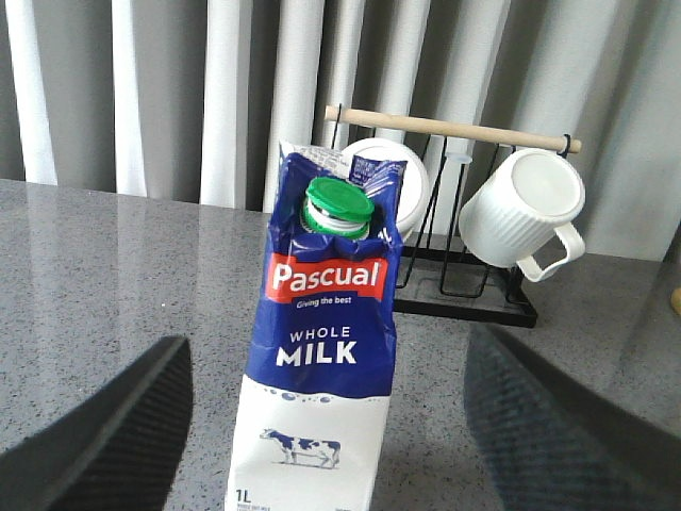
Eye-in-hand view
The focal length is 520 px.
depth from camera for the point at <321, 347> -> From the viewpoint of this photo, the point at <321, 347> is 9.0 inches away.
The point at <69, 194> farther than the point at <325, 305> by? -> Measured from the camera, the point at <69, 194> sits behind the point at <325, 305> by 17.0 inches.
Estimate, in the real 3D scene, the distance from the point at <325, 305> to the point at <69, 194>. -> Taking depth into account, the point at <325, 305> and the point at <69, 194> are 21.6 inches apart.
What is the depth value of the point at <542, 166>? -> The distance between the lens and the point at <542, 166> is 18.0 inches.
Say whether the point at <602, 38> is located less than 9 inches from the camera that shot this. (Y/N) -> N.
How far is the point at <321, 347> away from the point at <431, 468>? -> The estimated distance from the point at <431, 468> to the point at <321, 347> is 6.6 inches.
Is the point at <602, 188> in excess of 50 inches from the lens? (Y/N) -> N.
